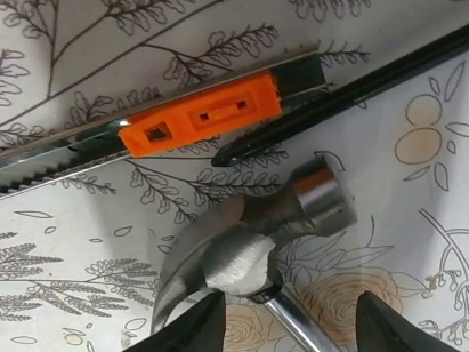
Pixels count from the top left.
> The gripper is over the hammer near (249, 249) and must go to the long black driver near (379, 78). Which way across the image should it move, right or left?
Right.
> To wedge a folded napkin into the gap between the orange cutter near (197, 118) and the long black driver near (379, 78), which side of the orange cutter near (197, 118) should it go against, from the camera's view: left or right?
Right.
